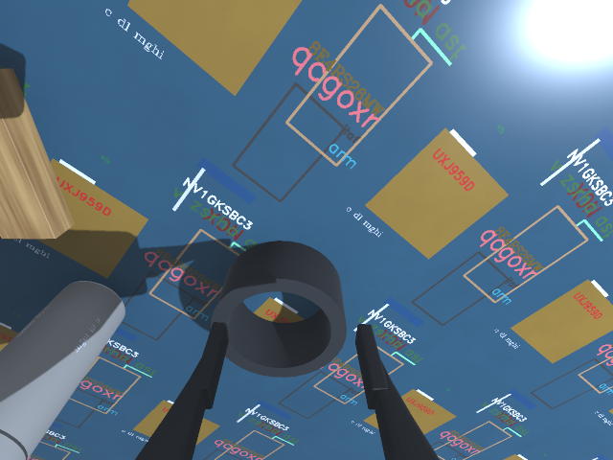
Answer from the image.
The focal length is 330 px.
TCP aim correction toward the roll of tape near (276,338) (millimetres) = left 17, down 98
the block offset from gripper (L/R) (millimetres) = left 169
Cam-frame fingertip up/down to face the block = up
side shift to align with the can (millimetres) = left 157
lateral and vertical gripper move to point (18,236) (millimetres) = left 193, up 4
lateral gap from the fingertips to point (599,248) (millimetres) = right 238
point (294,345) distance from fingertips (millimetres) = 129
